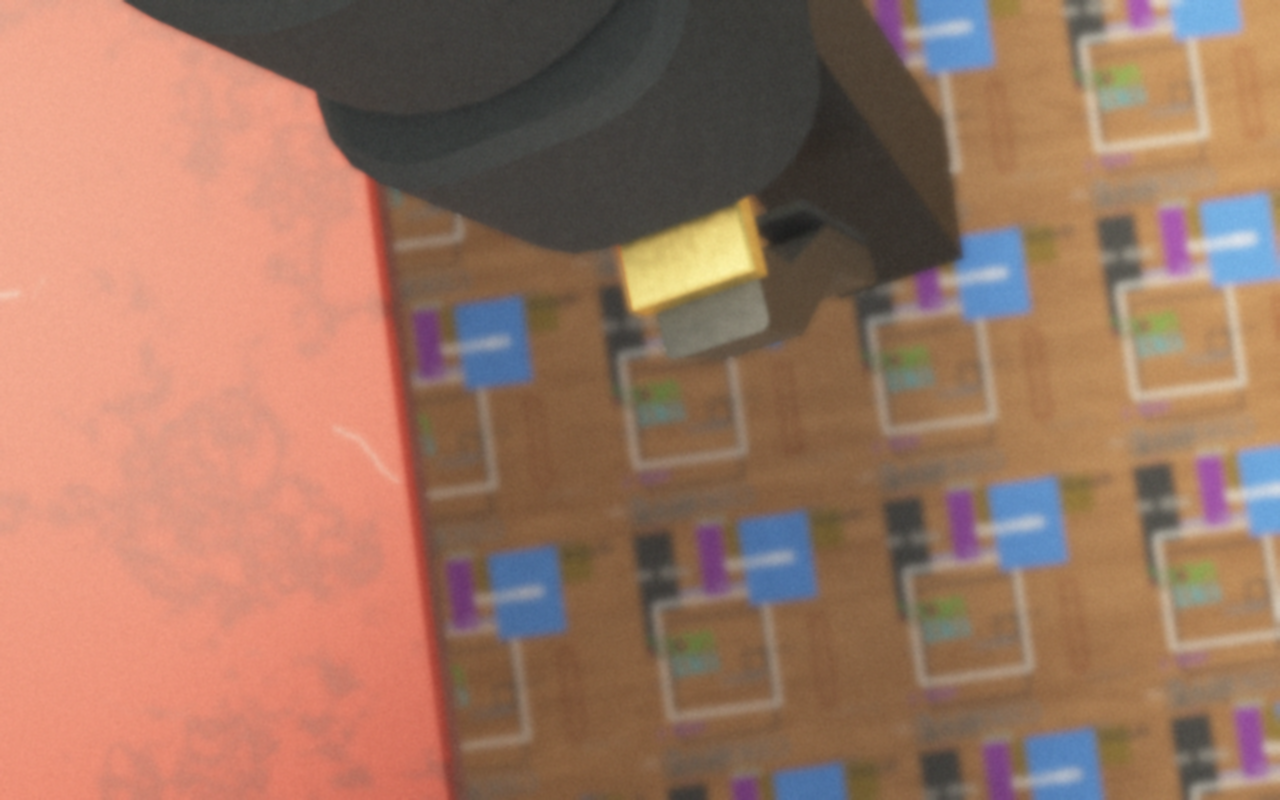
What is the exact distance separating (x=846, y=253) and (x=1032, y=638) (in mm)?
967

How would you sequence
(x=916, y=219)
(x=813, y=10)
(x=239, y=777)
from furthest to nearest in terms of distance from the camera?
(x=239, y=777)
(x=916, y=219)
(x=813, y=10)

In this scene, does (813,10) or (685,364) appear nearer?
(813,10)

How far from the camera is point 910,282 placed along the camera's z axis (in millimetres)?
1323

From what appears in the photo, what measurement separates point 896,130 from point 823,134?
0.022 metres

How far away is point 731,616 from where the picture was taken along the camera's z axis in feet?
4.308

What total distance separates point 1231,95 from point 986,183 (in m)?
0.159

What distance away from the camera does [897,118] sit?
41.0 cm

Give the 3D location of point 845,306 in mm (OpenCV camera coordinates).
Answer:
(124, -57, 1323)

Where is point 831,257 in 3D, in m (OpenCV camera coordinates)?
(0.033, -0.024, 0.372)

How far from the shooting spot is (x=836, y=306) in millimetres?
1323

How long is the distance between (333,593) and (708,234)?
201 mm

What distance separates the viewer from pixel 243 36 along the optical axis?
249mm

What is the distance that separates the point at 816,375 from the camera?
132.0 cm

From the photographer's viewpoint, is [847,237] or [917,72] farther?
[917,72]

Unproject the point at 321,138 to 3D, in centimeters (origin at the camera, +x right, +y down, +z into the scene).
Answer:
(-7.3, -6.0, 49.9)

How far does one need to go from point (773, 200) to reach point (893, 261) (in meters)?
0.032

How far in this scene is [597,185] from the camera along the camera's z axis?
0.976 feet

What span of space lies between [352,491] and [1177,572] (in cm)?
91.0

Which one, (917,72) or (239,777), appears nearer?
(239,777)

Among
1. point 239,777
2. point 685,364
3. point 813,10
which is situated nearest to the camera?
point 813,10

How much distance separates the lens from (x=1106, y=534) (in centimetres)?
131.5

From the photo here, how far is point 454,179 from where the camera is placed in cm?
28.4
